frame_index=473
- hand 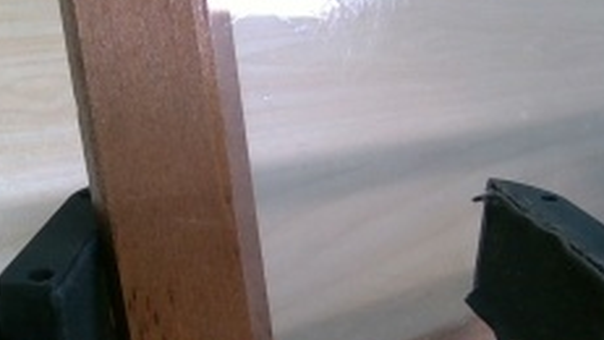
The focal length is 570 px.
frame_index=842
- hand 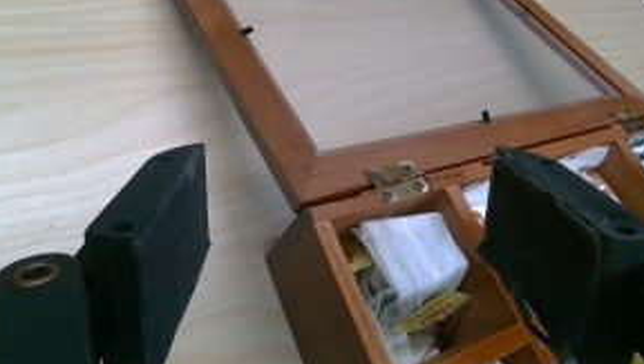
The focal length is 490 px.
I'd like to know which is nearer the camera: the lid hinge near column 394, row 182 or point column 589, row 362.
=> point column 589, row 362
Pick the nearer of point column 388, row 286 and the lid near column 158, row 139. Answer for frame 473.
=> the lid near column 158, row 139
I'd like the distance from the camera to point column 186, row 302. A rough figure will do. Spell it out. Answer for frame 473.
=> eight centimetres
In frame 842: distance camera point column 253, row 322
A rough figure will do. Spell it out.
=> nineteen centimetres
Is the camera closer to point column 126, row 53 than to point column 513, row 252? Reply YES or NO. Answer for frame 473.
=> YES
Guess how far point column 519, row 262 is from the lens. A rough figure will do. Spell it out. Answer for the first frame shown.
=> nine centimetres
